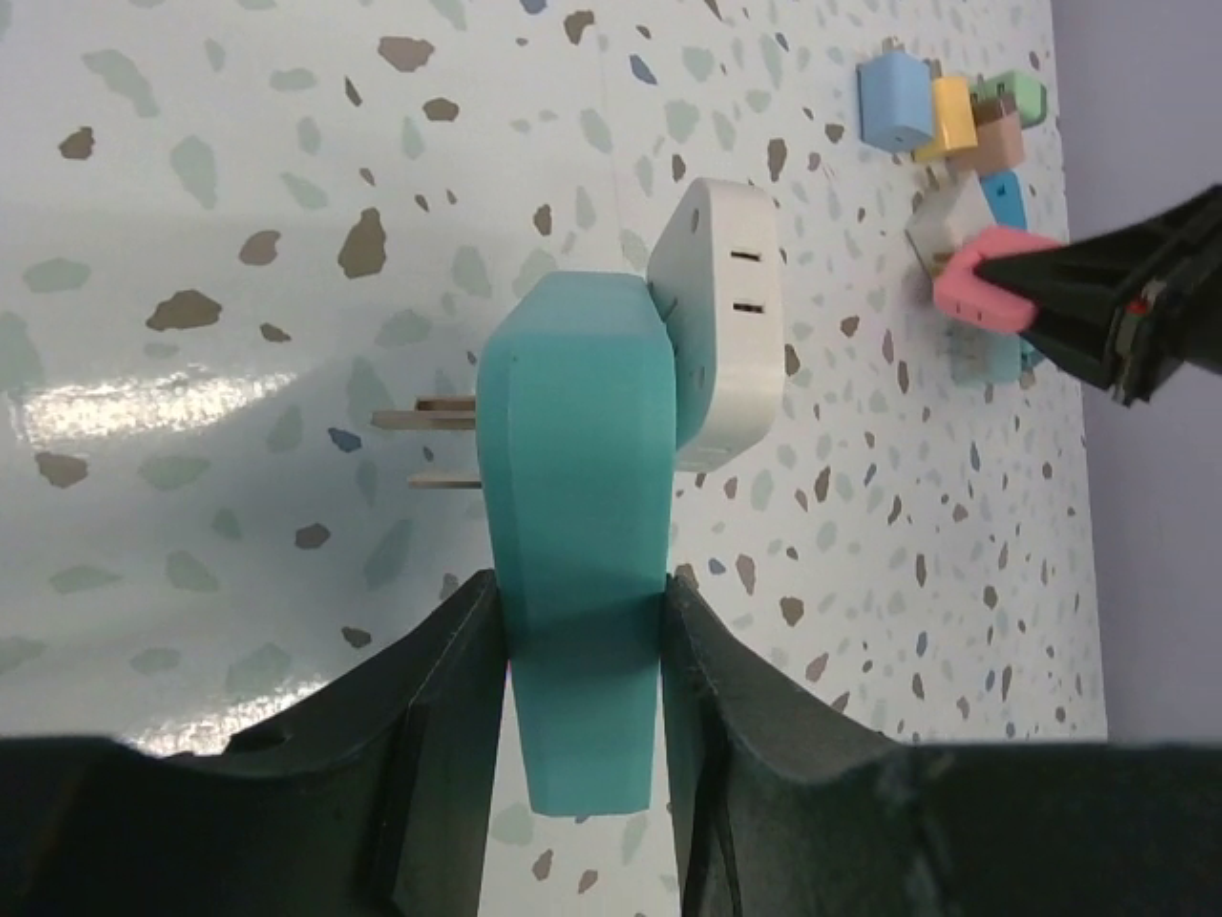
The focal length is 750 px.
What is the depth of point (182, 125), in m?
0.208
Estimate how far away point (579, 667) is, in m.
0.138
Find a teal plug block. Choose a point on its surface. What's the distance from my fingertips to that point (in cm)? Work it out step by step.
Where the fingertips would meet: at (582, 587), depth ≈ 14.8 cm
Teal plug block: at (575, 390), depth ≈ 11.1 cm
Forward = object depth − fingertip depth = 11.1 − 14.8 = -3.7 cm
Right of the fingertips ≈ 0.1 cm
Down from the fingertips ≈ -3.5 cm
Distance = √(forward² + right² + down²) = √((-3.7)² + 0.1² + (-3.5)²) = 5.1 cm
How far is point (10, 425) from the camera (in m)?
0.182
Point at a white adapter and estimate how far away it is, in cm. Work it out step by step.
Location: (957, 211)
Edges: (915, 251), (982, 191)
Apparent size = √((982 − 915)² + (251 − 191)²) = 90 px
Real size ≈ 5.7 cm
Depth = focal length × real size ÷ apparent size = 750 × 5.7 ÷ 90 = 47.5 cm
